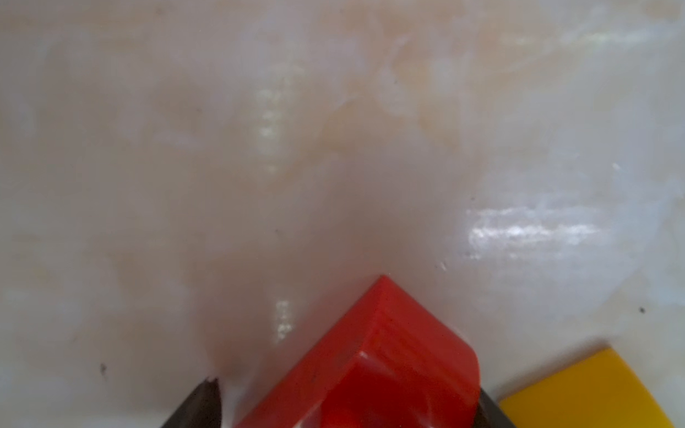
In this picture, how far from the camera is point x=0, y=171? Reply in plain English. I'd estimate 82 millimetres.
In this picture, how far from the camera is point x=426, y=378? Reply in plain English. I'd estimate 80 millimetres.
In this picture, how far from the camera is point x=469, y=191? Reply in plain English. I'd estimate 81 millimetres.
In this picture, how far from the camera is point x=59, y=357? Reply in plain English. I'd estimate 101 millimetres.
In this picture, how far from the camera is point x=45, y=294? Reply in plain English. I'd estimate 94 millimetres.
